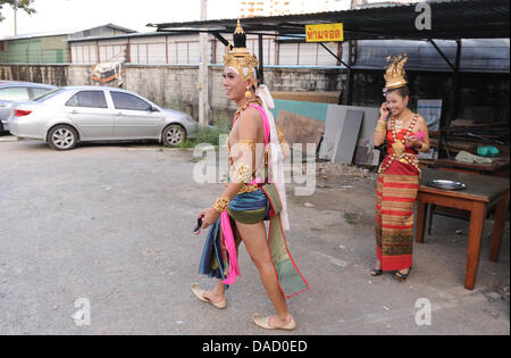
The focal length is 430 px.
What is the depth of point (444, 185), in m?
3.69
